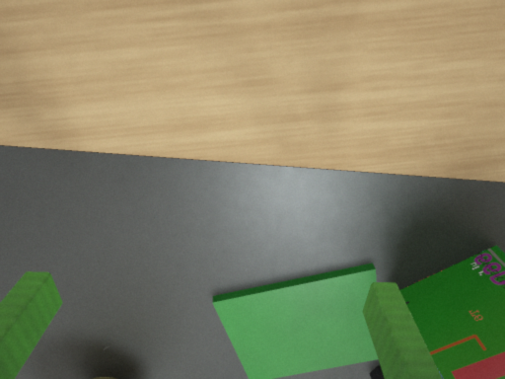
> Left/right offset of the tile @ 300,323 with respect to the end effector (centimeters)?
3.6 centimeters to the right
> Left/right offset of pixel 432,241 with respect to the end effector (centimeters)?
9.4 centimeters to the right
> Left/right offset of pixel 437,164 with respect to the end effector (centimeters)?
8.3 centimeters to the right
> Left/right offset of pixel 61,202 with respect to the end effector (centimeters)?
6.4 centimeters to the left
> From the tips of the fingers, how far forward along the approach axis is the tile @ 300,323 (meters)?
0.048 meters
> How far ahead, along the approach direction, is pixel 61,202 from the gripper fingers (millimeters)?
43 millimeters
